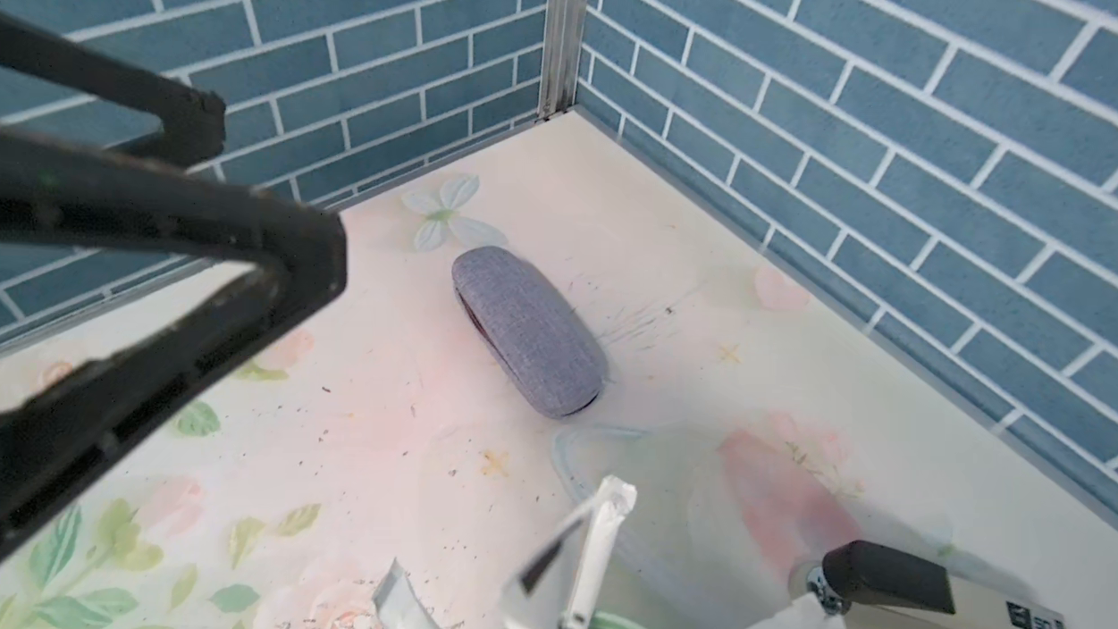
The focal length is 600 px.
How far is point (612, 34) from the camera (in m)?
0.672
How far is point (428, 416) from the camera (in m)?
0.450
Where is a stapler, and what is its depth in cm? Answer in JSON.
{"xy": [900, 601], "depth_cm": 34.7}
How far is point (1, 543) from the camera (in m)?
0.082
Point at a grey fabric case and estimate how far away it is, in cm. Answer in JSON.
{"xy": [542, 345], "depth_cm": 45.4}
